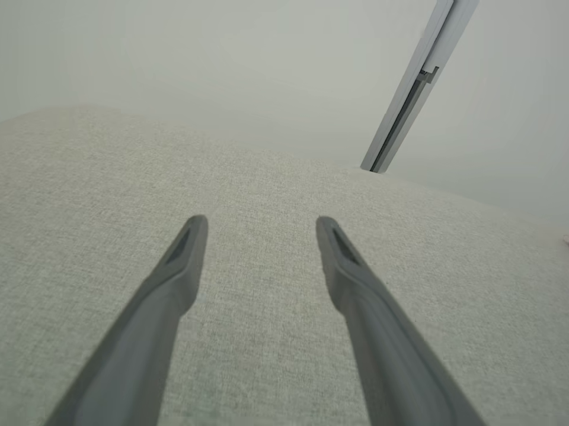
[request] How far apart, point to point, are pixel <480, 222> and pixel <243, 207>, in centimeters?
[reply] 29.8
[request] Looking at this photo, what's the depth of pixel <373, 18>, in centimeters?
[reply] 55.4
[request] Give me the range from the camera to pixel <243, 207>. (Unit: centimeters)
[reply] 26.8
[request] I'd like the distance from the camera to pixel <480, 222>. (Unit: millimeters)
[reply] 366
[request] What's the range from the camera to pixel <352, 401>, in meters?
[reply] 0.161
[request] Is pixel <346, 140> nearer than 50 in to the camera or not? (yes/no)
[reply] Yes
